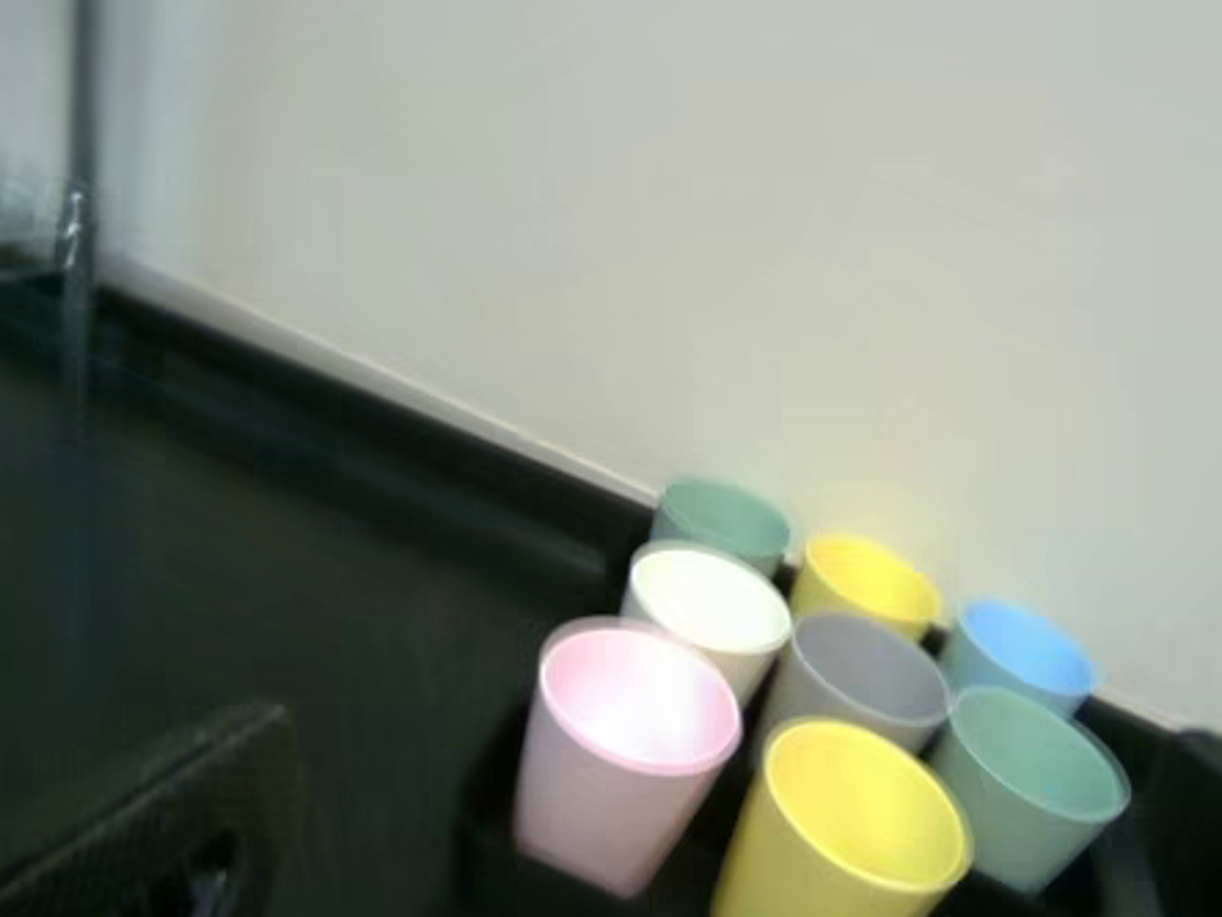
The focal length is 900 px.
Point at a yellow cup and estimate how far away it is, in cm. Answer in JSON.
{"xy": [898, 590], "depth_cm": 48.4}
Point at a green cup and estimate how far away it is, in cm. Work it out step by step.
Pixel: (714, 513)
Edges: (662, 502), (788, 543)
Span in pixels = sqrt((788 - 662)^2 + (543 - 502)^2) = 133 px
Physical span ≈ 7.4 cm
Depth = focal length * physical span / span in pixels = 900 * 7.4 / 133 = 50.1 cm
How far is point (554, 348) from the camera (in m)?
0.537
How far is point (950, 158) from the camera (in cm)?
44.9
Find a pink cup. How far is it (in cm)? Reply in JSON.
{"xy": [634, 720], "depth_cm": 35.9}
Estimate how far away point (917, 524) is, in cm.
50.2
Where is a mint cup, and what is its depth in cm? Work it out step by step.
Pixel: (1003, 739)
Edges: (952, 715), (1081, 851)
Span in pixels = sqrt((1081 - 952)^2 + (851 - 715)^2) = 187 px
Physical span ≈ 7.5 cm
Depth = focal length * physical span / span in pixels = 900 * 7.5 / 187 = 36.1 cm
